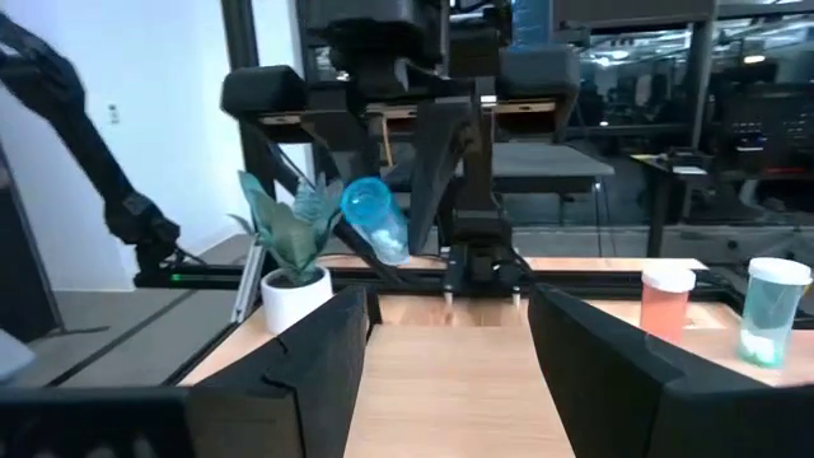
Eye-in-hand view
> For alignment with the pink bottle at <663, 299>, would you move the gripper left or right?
Right
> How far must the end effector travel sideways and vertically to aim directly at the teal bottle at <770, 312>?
Right 7.9 inches, then down 3.0 inches
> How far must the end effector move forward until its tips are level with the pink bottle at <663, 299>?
4.3 inches
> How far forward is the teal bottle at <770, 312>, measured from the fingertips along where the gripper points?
4.5 inches
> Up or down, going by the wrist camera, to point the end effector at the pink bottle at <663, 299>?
Down
